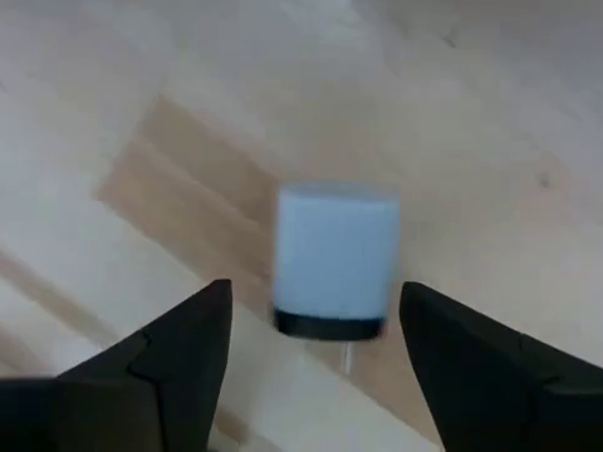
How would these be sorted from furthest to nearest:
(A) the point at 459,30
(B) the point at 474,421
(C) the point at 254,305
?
(C) the point at 254,305 → (A) the point at 459,30 → (B) the point at 474,421

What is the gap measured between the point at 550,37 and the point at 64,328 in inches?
6.67

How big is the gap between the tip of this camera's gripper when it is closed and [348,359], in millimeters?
37

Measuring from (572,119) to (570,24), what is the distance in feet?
0.08

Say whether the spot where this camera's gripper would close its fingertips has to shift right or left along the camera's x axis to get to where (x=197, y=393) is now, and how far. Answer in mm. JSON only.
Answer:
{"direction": "left", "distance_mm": 24}

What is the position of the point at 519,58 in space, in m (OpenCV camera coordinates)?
(0.058, -0.045, 0.111)

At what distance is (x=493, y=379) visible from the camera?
2.73 inches

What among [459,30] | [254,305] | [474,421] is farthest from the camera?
[254,305]

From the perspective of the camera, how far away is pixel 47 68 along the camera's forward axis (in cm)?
11.1

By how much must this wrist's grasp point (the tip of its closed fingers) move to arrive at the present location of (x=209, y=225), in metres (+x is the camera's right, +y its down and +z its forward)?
(-0.033, -0.019, 0.014)

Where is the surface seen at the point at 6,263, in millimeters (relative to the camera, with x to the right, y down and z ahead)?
(-96, 12, 126)

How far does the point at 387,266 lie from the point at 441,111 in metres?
0.05

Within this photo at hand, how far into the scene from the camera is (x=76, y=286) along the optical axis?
0.421ft

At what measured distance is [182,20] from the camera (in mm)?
108

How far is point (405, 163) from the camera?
0.12 metres

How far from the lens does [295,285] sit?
97mm

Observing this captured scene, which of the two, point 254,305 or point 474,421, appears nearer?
point 474,421

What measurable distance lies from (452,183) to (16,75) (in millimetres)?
129

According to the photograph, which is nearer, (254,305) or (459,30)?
(459,30)

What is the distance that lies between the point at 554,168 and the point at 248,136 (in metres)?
0.09

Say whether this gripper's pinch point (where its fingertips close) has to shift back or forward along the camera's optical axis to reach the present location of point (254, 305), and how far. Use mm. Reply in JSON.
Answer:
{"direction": "forward", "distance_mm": 21}

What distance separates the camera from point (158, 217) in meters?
0.12

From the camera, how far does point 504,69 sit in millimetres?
112

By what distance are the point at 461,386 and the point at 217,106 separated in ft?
0.30

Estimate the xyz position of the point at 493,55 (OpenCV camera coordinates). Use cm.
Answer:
(5.1, -4.5, 11.1)

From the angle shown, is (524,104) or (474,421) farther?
(524,104)

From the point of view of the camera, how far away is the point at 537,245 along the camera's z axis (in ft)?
0.41
